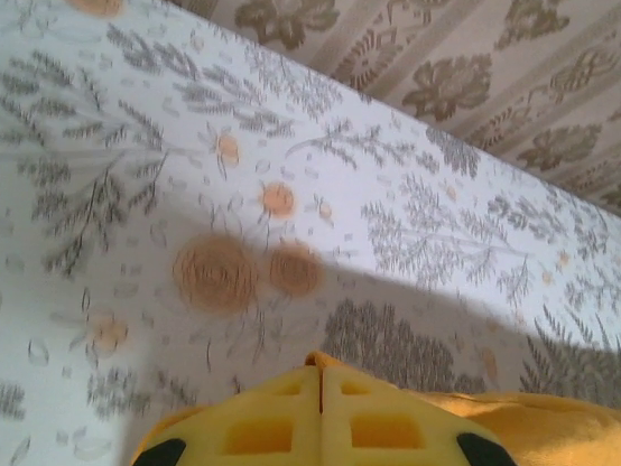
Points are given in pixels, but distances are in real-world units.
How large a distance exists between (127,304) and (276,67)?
0.566ft

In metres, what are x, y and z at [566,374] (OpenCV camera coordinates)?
(0.181, 0.100, 0.307)

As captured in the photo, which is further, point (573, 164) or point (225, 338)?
point (573, 164)

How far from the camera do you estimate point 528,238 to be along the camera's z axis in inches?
13.75

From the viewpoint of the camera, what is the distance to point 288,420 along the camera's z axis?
7.0cm

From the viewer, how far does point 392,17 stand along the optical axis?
277mm

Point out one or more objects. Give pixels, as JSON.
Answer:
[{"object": "t-shirt", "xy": [577, 435]}]

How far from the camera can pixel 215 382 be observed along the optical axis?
18.2 cm

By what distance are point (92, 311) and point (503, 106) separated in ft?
1.074

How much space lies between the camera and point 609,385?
329mm

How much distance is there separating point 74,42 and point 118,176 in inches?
2.89

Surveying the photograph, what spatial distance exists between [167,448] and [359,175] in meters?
0.229

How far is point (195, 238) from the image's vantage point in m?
0.202

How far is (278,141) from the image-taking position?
0.822ft

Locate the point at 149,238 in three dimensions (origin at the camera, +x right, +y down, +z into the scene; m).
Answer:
(-0.070, 0.002, 0.191)

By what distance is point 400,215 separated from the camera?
0.280 metres

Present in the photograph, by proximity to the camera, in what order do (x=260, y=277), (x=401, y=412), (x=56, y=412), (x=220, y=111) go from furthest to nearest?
1. (x=220, y=111)
2. (x=260, y=277)
3. (x=56, y=412)
4. (x=401, y=412)

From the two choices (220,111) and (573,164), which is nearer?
(220,111)
